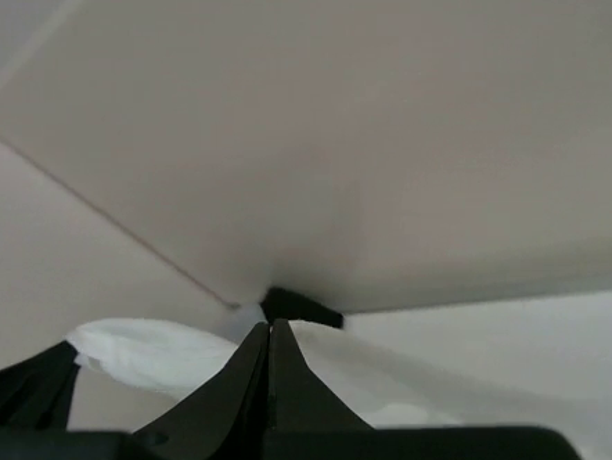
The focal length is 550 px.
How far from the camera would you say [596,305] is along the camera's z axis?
60.1 cm

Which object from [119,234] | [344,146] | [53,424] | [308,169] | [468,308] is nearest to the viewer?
[53,424]

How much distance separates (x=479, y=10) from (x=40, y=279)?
2.273ft

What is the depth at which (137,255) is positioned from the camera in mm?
925

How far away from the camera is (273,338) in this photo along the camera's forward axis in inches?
5.09

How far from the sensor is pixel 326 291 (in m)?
0.839

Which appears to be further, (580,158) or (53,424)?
(580,158)

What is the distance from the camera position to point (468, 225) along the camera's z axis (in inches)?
23.61

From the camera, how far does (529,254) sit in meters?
0.610

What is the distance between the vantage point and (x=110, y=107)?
2.037ft

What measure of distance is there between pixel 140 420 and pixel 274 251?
0.371m

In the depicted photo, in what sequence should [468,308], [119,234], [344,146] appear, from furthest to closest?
[119,234]
[468,308]
[344,146]

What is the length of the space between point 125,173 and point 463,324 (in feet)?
1.597

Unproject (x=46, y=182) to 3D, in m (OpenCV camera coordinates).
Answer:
(-0.398, -0.073, 0.824)

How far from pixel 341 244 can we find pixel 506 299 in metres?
0.217

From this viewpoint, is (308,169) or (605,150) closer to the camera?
(605,150)

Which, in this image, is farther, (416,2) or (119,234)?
(119,234)

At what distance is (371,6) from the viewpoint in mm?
416

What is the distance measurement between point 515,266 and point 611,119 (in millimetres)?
238

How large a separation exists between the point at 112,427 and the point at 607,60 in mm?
808

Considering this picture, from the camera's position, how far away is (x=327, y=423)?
0.261 ft

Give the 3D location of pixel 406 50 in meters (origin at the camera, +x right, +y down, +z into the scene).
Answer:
(0.079, -0.141, 0.439)

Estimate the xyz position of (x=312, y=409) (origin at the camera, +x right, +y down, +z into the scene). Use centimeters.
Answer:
(0.1, 2.9, 8.5)
